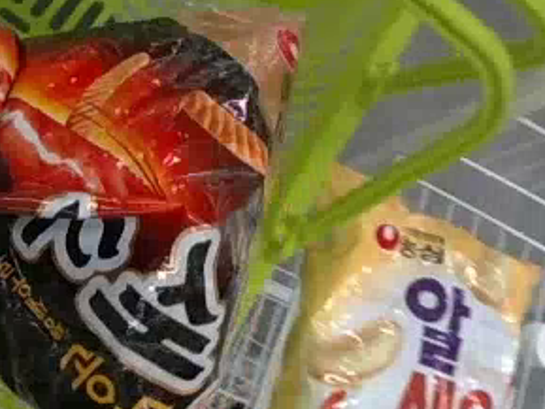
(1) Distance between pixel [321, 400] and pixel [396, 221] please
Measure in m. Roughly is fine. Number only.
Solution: 0.11
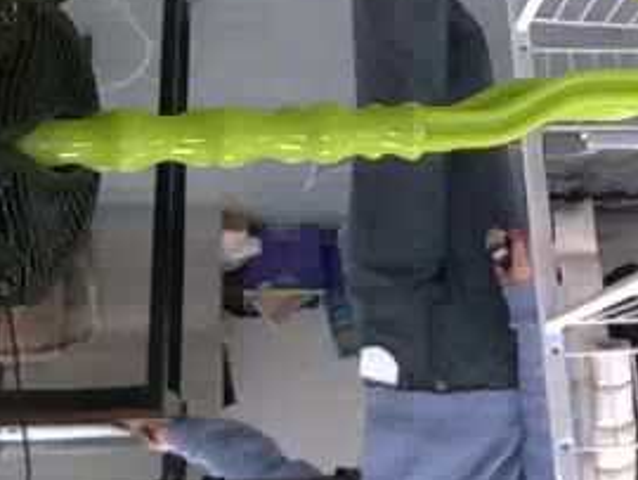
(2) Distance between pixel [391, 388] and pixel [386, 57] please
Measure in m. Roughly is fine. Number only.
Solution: 0.53
